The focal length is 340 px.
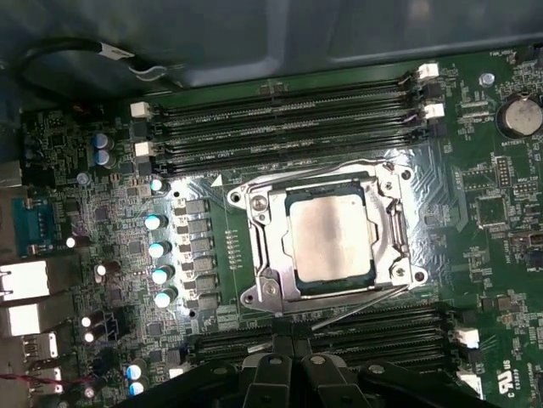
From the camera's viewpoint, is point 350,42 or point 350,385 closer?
point 350,385

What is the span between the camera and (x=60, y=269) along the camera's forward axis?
17.0 centimetres

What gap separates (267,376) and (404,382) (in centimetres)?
4.2

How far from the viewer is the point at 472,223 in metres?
0.188

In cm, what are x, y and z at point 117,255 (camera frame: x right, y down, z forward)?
(-8.7, 2.7, 18.8)

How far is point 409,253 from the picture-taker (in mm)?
185

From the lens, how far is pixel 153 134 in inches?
6.95

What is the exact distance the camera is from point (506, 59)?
18.9cm

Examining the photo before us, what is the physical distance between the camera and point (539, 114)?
18.2 cm

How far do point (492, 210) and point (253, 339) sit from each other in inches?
6.01

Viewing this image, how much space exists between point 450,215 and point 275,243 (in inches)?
3.93

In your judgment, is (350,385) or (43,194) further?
(43,194)

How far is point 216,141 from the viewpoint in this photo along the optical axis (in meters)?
0.186

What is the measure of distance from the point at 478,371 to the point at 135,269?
20.2 cm

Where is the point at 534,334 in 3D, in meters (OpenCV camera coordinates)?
(0.149, 0.071, 0.187)

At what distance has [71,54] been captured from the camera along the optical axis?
0.464ft

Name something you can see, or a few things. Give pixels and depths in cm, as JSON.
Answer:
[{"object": "cpu", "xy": [328, 232], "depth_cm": 18.0}, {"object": "green motherboard", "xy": [102, 212], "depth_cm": 18.8}]
